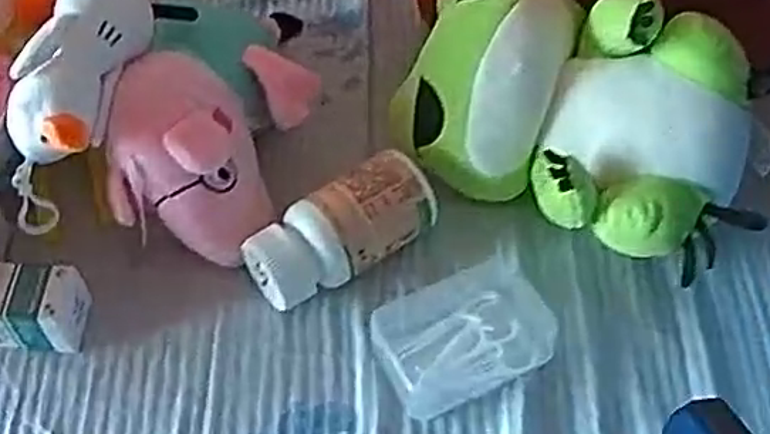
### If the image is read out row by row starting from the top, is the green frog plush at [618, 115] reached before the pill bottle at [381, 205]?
Yes.

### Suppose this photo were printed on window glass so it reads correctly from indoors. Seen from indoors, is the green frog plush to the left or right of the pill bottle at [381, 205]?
Right.

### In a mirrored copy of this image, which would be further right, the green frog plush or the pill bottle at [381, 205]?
The pill bottle.

